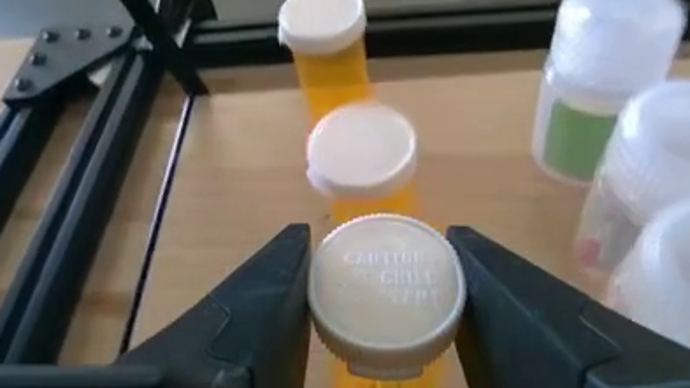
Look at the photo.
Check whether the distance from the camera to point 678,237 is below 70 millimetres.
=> nope
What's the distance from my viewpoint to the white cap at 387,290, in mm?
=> 91 millimetres
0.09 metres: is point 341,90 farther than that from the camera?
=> yep
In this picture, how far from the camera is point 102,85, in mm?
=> 295 millimetres
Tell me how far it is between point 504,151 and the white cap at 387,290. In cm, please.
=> 13.2 centimetres
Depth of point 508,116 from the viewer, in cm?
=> 21.7 centimetres
